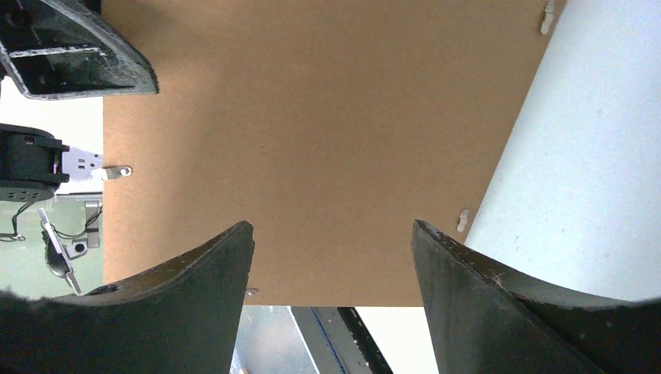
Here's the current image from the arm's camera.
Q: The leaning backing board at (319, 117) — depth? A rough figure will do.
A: The camera is 238 mm from the leaning backing board at (319, 117).
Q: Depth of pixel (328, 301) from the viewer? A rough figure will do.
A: 296 mm from the camera.
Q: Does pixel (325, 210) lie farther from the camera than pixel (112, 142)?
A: Yes
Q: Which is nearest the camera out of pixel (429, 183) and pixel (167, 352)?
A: I'd say pixel (167, 352).
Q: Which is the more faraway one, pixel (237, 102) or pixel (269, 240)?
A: Pixel (269, 240), by depth.
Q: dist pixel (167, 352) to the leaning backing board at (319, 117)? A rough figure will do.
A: approx 188 mm
